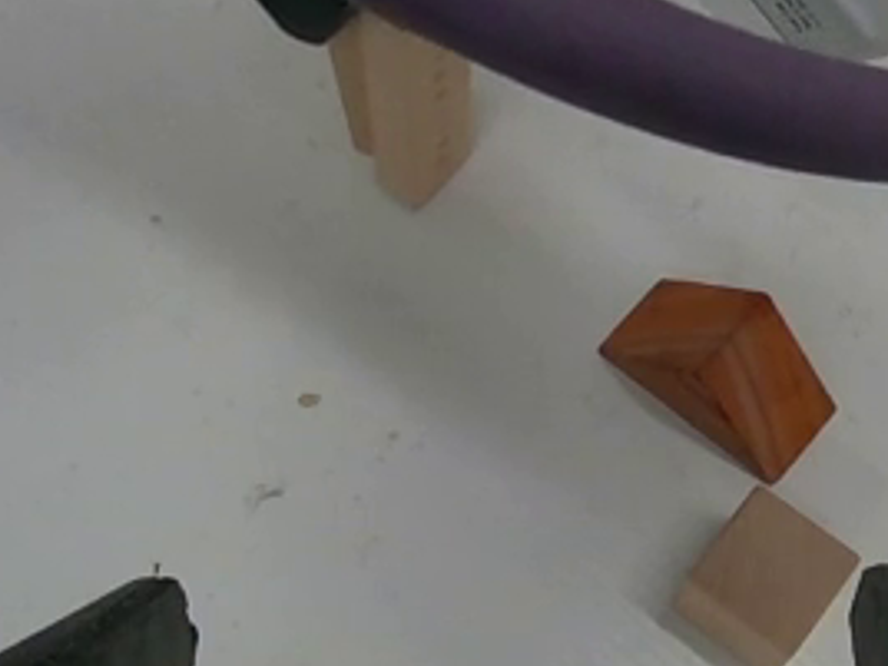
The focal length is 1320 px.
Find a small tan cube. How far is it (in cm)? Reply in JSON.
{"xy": [770, 571], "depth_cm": 30.0}
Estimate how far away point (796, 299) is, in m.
0.36
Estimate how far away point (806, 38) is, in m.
0.20
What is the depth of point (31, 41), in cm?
38.1
